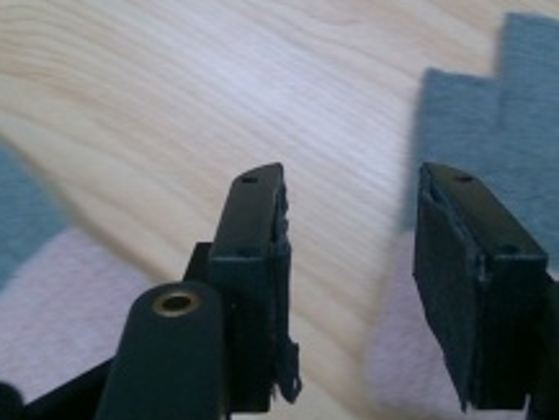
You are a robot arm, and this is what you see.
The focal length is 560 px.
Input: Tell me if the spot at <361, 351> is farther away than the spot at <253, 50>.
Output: Nope.
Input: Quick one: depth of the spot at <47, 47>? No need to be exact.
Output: 23 centimetres.
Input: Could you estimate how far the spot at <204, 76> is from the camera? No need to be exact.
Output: 22 centimetres.
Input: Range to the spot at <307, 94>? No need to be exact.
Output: 21 centimetres.
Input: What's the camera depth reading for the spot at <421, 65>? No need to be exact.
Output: 21 centimetres.
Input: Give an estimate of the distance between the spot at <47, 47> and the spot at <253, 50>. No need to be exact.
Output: 9 centimetres.
